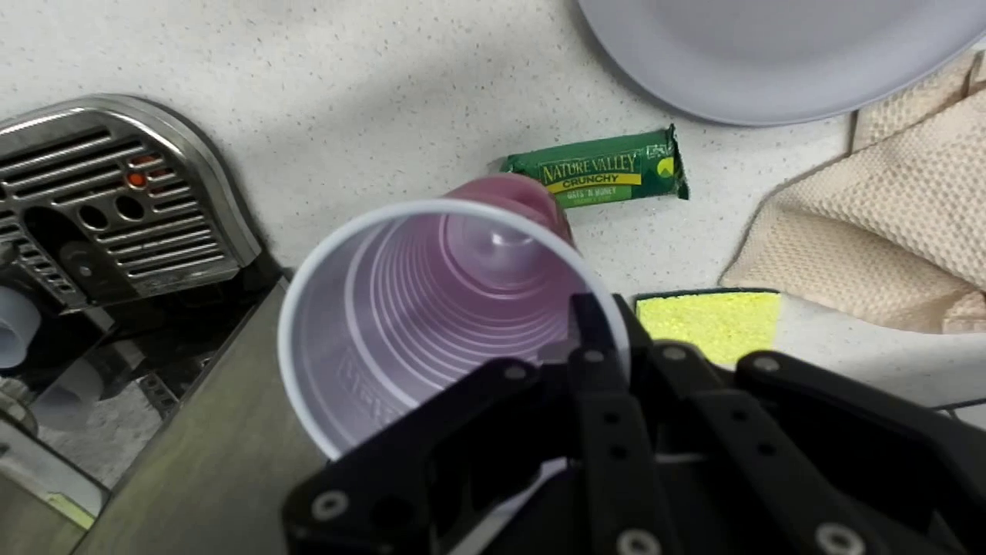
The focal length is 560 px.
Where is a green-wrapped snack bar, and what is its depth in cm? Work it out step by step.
Location: (621, 168)
Edge pixels: (587, 141), (598, 203)
Size in pixels = √((598 - 587)² + (203 - 141)²) = 63 px
Physical size ≈ 4.1 cm
Depth = focal length × physical size / size in pixels = 560 × 4.1 / 63 = 36.4 cm
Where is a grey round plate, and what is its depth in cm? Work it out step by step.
Location: (755, 62)
Edge pixels: (616, 62), (943, 62)
Size in pixels = 943 - 616 = 327 px
Physical size ≈ 18.5 cm
Depth = focal length × physical size / size in pixels = 560 × 18.5 / 327 = 31.7 cm
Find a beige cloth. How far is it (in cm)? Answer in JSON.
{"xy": [867, 237], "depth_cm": 39.2}
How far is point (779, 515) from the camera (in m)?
0.07
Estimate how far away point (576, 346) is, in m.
0.13
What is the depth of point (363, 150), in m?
0.39
